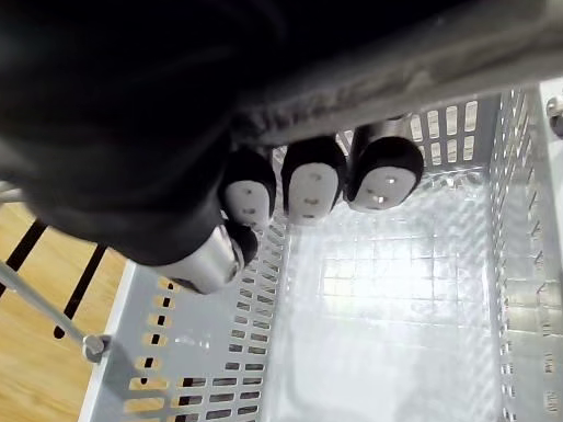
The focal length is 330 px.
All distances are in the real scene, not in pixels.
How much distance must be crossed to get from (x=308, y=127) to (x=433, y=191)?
31.0cm

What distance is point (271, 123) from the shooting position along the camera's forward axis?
0.239 feet

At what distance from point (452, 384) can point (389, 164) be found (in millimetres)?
274

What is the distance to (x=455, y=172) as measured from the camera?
0.340 m

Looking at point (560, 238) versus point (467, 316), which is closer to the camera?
point (560, 238)

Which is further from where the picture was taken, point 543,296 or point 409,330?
point 409,330

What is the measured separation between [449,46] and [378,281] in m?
0.308

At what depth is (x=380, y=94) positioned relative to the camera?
0.061 m

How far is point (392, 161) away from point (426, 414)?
28.3 centimetres

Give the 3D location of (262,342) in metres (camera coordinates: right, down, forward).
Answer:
(-0.020, 0.137, 0.333)

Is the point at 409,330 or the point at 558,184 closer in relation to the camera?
the point at 558,184

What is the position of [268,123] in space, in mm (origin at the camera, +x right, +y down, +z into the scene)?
(-3, -19, 73)

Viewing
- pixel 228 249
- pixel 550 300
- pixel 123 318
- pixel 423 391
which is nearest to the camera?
pixel 228 249

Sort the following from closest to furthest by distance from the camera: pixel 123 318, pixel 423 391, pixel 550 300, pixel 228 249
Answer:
pixel 228 249, pixel 550 300, pixel 123 318, pixel 423 391

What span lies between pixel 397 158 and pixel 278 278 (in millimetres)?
307

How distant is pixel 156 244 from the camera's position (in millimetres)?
71

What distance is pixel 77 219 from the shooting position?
0.061 meters

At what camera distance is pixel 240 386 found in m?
0.299

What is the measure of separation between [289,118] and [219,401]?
0.279 m

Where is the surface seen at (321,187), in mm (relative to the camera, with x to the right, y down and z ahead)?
(11, -6, 95)

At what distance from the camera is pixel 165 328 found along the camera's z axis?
229 millimetres

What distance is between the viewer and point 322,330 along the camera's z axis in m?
0.334

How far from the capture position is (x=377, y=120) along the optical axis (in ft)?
0.218
